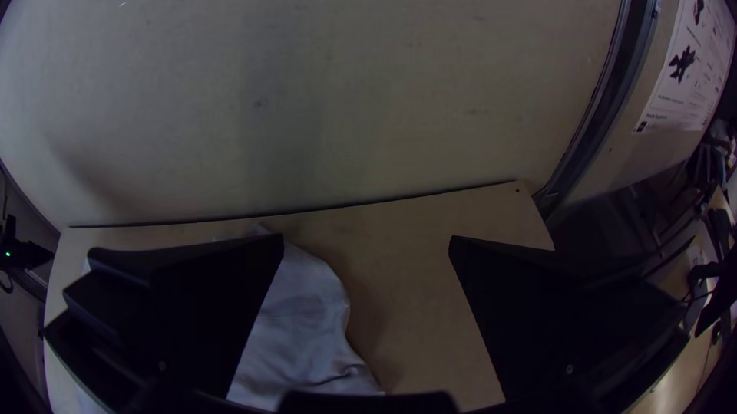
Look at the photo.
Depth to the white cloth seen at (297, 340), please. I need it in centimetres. About 26.5 centimetres
